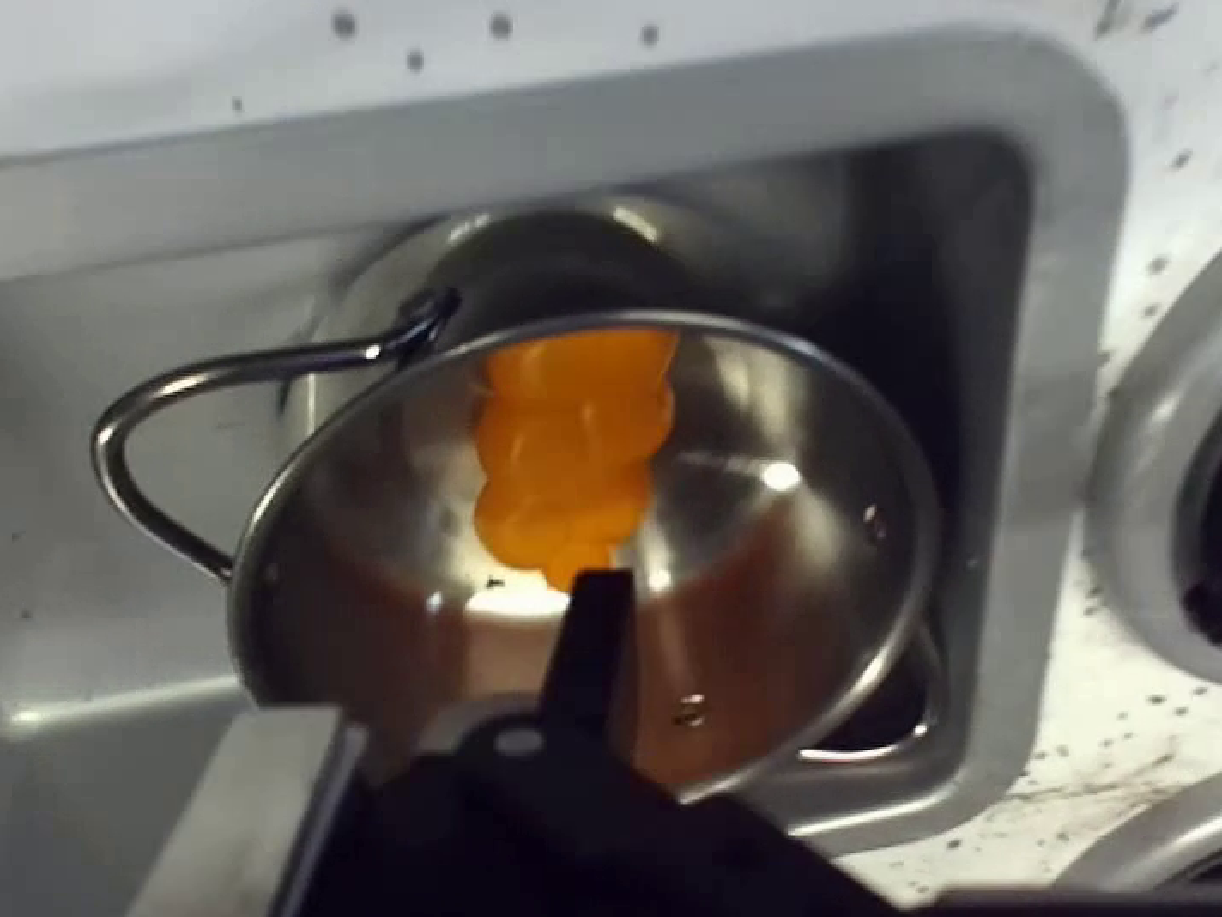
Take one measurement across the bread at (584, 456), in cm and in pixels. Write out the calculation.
Real size ≈ 3.3 cm
Edge pixels: (476, 450), (653, 461)
Size in pixels = √((653 − 476)² + (461 − 450)²) = 177 px
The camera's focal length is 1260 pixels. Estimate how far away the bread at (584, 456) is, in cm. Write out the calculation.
Distance from the camera = focal length × real size / size in pixels = 1260 × 3.3 / 177 = 23.5 cm
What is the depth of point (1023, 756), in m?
0.279
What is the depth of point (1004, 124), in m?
0.176
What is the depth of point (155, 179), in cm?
15.9
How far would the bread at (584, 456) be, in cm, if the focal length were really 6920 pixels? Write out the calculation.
Distance from the camera = focal length × real size / size in pixels = 6920 × 3.3 / 177 = 129.0 cm
